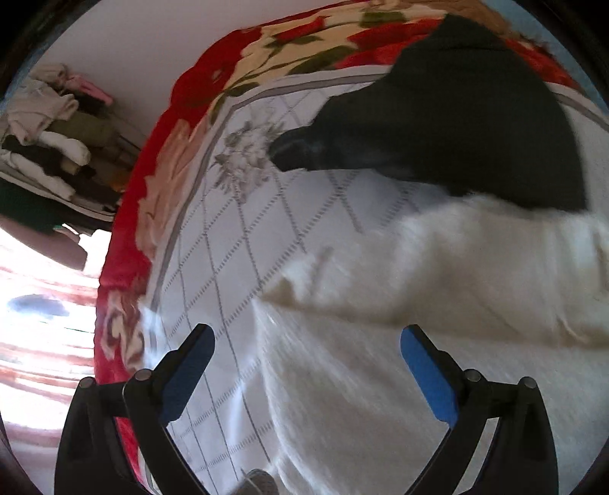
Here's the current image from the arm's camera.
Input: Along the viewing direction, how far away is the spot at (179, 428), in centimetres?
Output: 25 centimetres
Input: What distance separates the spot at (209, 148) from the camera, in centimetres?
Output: 38 centimetres
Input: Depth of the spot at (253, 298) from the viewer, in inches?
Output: 10 inches
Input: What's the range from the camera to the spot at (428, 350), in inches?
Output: 3 inches
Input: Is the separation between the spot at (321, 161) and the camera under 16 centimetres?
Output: no
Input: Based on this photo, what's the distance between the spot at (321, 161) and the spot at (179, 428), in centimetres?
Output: 41 centimetres
